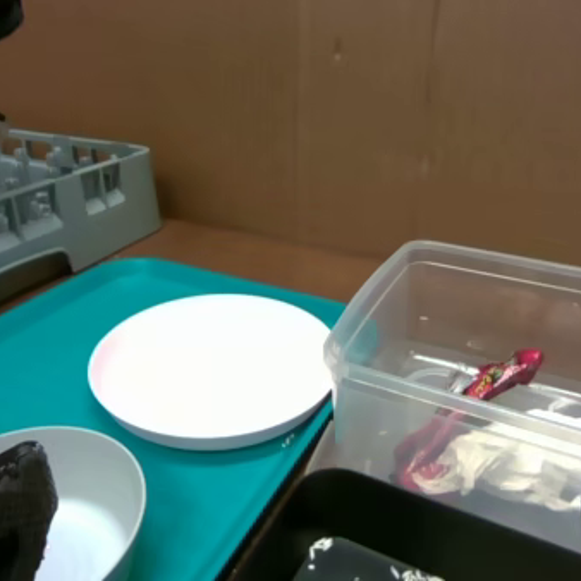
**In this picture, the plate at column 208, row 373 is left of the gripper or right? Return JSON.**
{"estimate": "left"}

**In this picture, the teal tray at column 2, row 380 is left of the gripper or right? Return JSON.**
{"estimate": "left"}

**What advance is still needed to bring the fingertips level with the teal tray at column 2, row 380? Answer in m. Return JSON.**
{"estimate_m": 0.268}

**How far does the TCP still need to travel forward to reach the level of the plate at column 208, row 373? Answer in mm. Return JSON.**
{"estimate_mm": 278}

